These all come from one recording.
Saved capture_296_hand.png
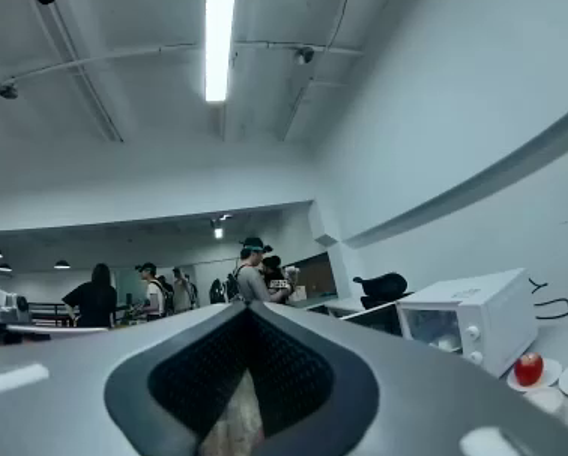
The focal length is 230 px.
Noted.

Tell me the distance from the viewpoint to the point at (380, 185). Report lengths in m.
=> 2.17 m
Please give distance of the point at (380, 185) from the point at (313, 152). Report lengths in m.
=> 1.47 m
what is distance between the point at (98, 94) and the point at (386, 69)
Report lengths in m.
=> 3.10 m
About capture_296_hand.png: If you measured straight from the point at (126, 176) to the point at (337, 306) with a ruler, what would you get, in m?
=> 3.10 m
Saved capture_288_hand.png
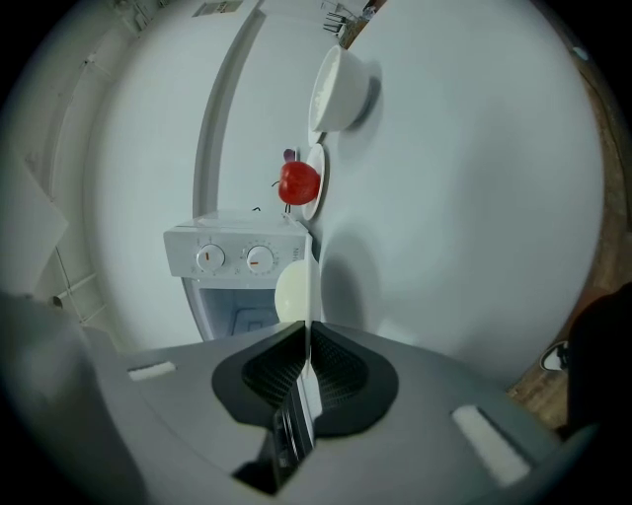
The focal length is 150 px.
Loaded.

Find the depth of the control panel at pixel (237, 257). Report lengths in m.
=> 0.22 m
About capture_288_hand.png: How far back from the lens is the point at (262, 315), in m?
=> 0.58 m
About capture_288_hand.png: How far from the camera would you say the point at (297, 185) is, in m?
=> 0.24 m
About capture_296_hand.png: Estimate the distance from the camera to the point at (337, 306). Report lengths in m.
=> 2.51 m
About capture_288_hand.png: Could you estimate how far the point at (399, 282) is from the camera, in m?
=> 0.10 m
